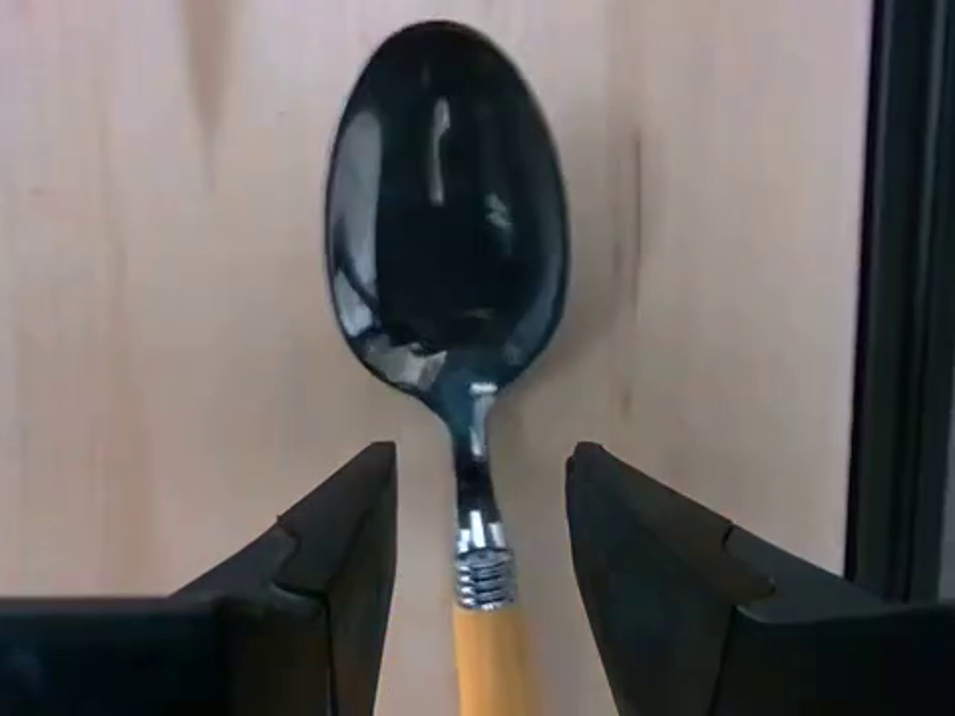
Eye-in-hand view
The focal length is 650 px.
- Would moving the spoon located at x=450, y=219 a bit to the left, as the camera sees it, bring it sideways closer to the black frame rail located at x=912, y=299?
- No.
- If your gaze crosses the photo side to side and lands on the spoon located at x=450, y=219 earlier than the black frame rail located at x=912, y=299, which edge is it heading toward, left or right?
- Right.
